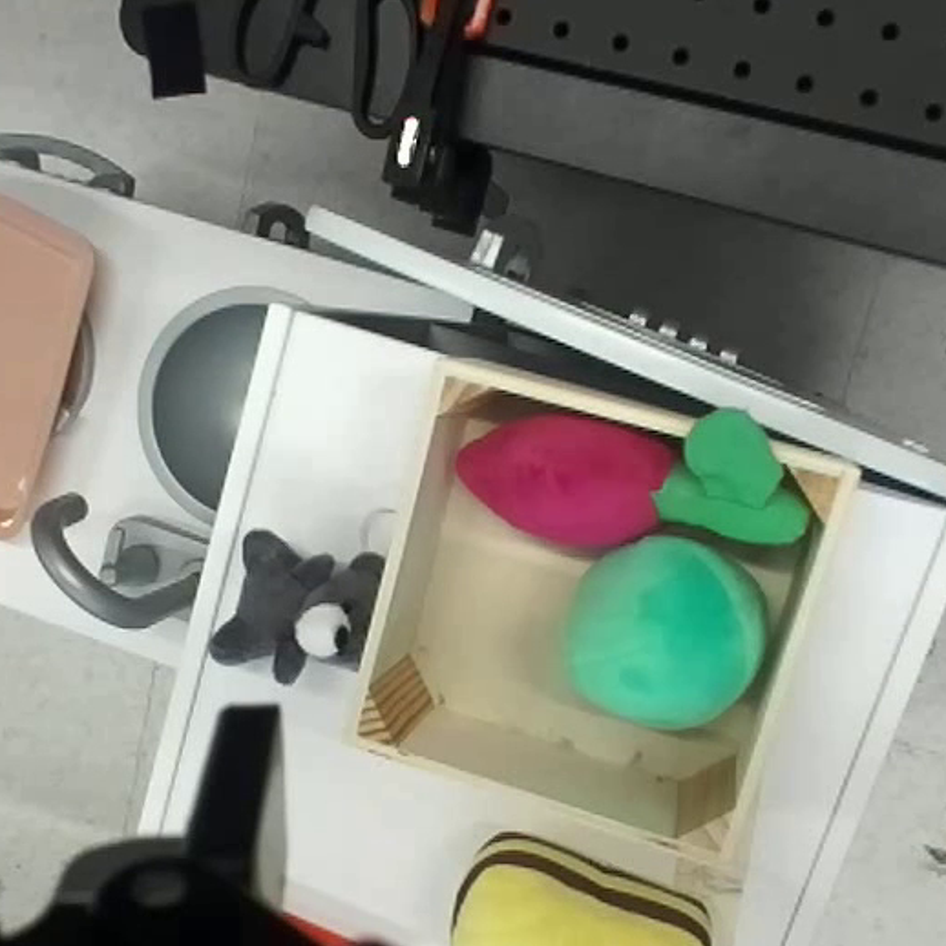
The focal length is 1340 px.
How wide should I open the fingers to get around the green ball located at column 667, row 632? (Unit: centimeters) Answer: 6.2 centimeters
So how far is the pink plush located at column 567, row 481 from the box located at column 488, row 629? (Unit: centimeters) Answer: 9.0 centimeters
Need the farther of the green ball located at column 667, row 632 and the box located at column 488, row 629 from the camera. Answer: the box
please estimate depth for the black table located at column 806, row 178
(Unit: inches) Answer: 21.9 inches
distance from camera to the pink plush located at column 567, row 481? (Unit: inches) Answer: 16.5 inches
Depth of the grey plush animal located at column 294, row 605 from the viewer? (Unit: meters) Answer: 0.484 meters
